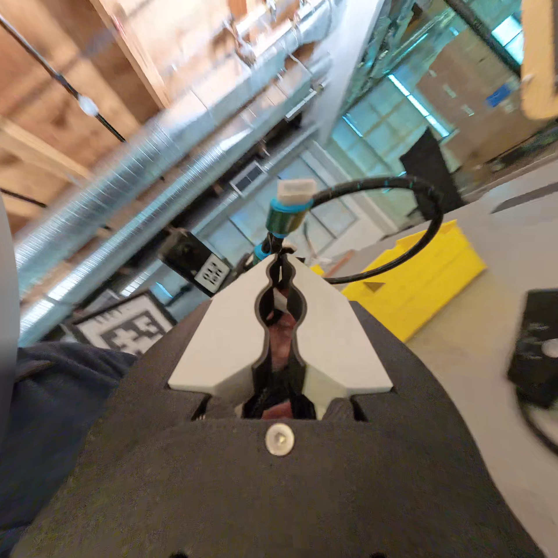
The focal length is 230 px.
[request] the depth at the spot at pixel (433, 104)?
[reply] The camera is 3.28 m from the spot at pixel (433, 104).
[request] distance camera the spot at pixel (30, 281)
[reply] The camera is 2.71 m from the spot at pixel (30, 281).
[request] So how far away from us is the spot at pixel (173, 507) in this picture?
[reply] The depth is 0.04 m.
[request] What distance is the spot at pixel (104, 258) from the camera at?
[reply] Maybe 3.19 m.
